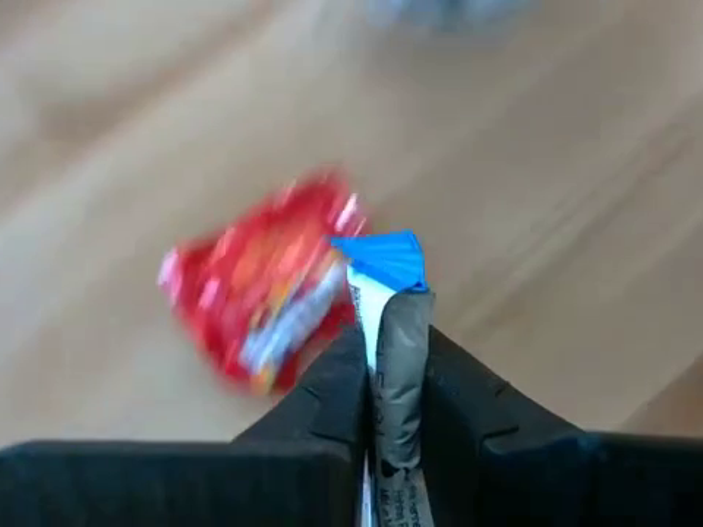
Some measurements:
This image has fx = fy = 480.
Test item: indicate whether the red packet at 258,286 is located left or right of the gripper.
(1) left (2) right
1
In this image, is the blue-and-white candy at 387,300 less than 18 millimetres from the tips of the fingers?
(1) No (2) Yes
1
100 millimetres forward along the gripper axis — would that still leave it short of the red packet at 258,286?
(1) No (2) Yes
1
